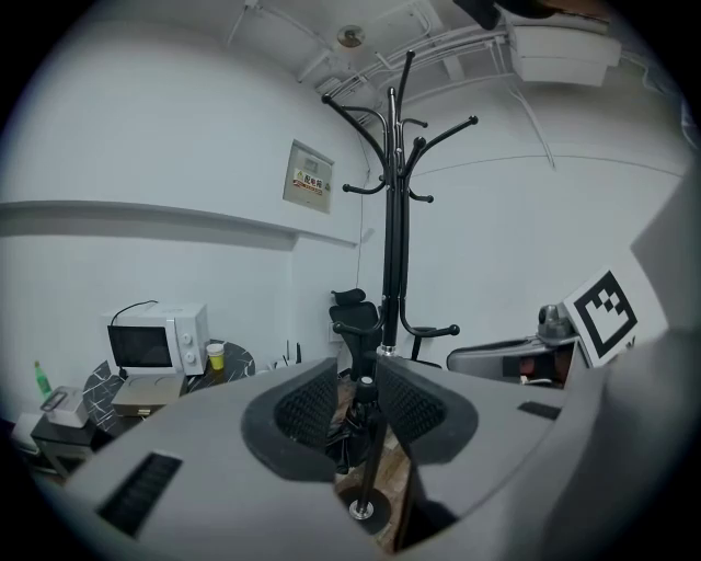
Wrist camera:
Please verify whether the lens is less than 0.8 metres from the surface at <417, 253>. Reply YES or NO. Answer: NO
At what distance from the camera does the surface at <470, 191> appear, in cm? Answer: 106.0 centimetres
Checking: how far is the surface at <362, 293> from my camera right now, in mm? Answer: 1559 millimetres
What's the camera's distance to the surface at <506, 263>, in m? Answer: 0.913 metres
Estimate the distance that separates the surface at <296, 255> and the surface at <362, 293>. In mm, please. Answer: 688 millimetres
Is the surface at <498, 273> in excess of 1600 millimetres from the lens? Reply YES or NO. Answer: NO
